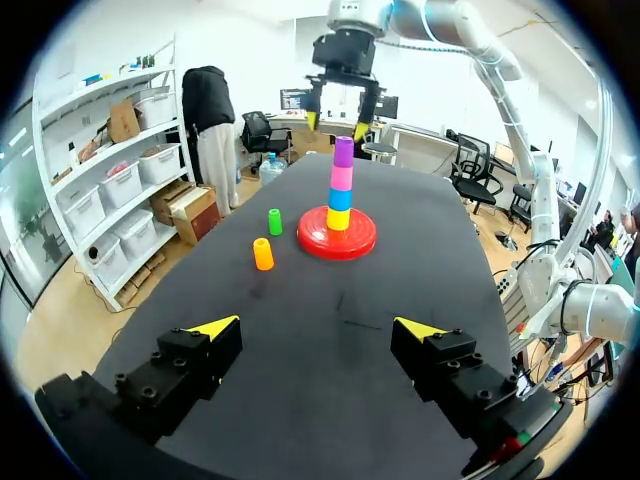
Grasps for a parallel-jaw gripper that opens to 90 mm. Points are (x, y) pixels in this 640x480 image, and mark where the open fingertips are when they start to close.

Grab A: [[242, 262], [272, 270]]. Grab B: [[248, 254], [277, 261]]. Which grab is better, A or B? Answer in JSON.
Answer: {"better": "B", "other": "misses"}

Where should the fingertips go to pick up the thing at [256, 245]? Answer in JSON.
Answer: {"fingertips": [[250, 259], [277, 253]]}

